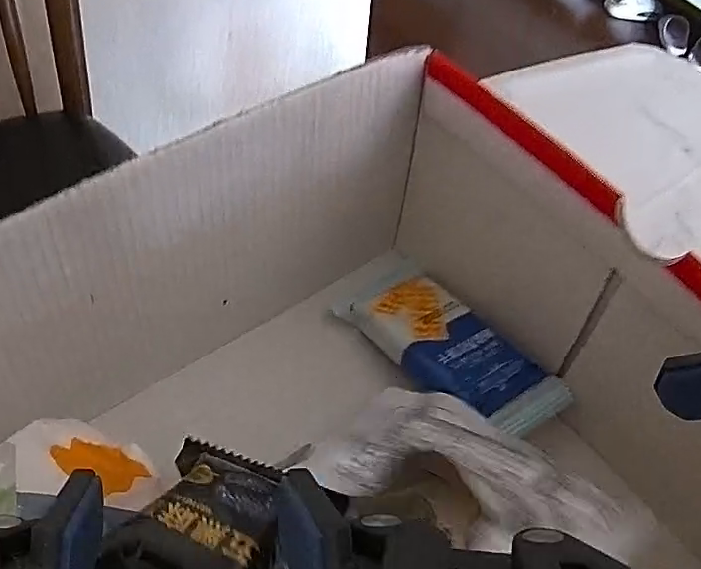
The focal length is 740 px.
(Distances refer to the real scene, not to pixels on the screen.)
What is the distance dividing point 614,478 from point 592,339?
0.062 m

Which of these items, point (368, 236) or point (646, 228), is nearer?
point (368, 236)

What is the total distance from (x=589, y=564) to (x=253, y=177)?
0.608 ft

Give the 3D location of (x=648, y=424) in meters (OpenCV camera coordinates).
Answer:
(0.114, 0.050, 0.260)

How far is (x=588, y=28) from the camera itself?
83.53 inches

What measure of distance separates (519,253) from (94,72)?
88.6 cm

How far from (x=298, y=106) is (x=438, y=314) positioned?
0.350 feet

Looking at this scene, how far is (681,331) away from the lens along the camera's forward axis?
229mm

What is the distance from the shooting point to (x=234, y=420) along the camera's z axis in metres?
0.281

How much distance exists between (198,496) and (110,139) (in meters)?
0.766

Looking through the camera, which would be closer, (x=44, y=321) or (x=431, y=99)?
(x=44, y=321)

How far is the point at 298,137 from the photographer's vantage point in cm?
25.0

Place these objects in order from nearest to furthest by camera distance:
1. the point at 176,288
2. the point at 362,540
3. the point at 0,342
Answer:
1. the point at 362,540
2. the point at 0,342
3. the point at 176,288

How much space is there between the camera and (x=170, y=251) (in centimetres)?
24.1

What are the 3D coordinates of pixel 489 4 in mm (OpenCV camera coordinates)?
(453, -847, 2149)

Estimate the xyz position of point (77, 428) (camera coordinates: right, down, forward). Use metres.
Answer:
(-0.084, 0.045, 0.217)

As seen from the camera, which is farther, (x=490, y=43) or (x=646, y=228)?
(x=490, y=43)

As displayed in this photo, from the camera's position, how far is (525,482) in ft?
0.741

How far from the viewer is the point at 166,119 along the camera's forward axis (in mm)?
1151

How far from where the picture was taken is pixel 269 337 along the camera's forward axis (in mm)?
307

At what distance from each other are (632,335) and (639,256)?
32mm

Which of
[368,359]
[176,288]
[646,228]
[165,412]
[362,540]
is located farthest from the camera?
[646,228]

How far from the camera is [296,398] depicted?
292mm
